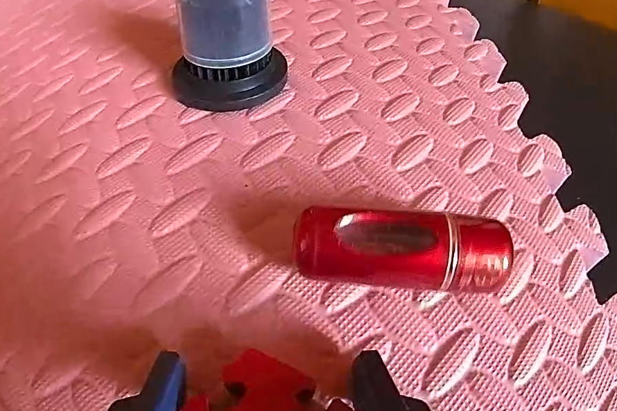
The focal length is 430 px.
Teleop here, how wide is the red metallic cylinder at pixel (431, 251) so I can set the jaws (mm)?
23
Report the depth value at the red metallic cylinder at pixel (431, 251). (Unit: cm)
12.0
